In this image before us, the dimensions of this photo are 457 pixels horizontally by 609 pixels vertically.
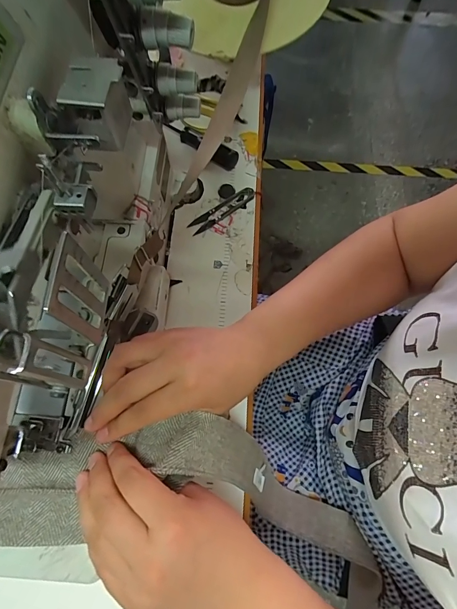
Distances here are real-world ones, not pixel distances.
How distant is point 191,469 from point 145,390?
0.070 metres

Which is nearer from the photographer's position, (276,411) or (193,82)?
(193,82)

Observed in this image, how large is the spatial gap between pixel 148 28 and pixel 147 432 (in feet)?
0.937

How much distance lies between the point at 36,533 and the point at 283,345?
23.9 cm

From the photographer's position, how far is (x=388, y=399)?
0.307 m

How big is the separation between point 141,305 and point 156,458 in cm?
15.7

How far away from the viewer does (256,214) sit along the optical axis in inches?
17.83

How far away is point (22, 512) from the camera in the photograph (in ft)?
0.817

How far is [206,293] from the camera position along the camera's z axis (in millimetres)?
415

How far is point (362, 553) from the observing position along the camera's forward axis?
16.51 inches

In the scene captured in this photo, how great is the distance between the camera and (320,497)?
472mm

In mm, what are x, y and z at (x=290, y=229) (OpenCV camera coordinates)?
(240, -287, 1277)

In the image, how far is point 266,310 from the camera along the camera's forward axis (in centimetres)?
31.5

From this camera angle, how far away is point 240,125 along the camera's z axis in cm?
48.9

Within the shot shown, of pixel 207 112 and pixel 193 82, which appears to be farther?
pixel 207 112

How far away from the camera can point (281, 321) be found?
30.4 centimetres

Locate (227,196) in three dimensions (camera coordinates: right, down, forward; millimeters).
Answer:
(-2, -151, 462)

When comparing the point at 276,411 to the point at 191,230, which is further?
the point at 276,411

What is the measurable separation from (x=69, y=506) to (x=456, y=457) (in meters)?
0.286

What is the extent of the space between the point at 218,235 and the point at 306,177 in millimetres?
1067

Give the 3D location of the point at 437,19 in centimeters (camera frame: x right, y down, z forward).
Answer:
(53.4, -72.8, 84.7)

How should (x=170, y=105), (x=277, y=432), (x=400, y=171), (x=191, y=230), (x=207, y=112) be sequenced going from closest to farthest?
(x=170, y=105) < (x=191, y=230) < (x=207, y=112) < (x=277, y=432) < (x=400, y=171)

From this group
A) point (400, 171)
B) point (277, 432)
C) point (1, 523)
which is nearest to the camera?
point (1, 523)
